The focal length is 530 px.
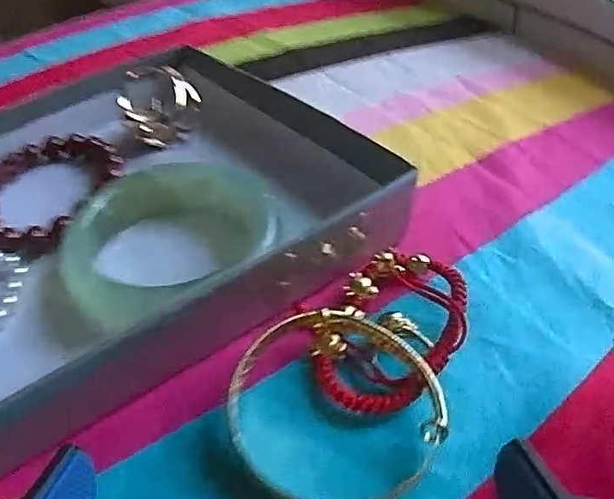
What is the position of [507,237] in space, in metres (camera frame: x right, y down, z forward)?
(0.083, -0.006, 0.210)

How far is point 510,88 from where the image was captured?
335mm

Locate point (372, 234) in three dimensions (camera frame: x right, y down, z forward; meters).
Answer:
(0.023, -0.006, 0.183)

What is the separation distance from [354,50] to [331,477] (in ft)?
1.039

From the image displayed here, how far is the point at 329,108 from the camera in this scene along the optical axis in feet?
0.957

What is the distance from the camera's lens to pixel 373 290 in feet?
0.582

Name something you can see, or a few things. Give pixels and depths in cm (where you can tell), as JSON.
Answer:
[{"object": "gold bangle", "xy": [338, 420]}, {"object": "grey jewelry box", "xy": [351, 222], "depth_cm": 17.0}, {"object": "red cord bracelet", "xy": [386, 325]}, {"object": "green jade bangle", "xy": [167, 235]}, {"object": "dark red bead bracelet", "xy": [42, 197]}]

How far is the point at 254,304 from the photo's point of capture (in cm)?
16.0

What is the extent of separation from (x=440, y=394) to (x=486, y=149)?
0.540 ft

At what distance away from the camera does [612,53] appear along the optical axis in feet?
1.225

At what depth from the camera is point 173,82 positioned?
0.231 m

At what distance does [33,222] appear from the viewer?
0.674 ft

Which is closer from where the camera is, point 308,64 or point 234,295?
point 234,295

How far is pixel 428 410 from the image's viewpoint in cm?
14.8

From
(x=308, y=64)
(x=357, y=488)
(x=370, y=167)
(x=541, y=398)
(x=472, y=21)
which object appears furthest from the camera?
(x=472, y=21)

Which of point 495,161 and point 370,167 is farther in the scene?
point 495,161

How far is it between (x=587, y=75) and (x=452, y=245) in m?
0.287

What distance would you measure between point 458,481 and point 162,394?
8.9 centimetres
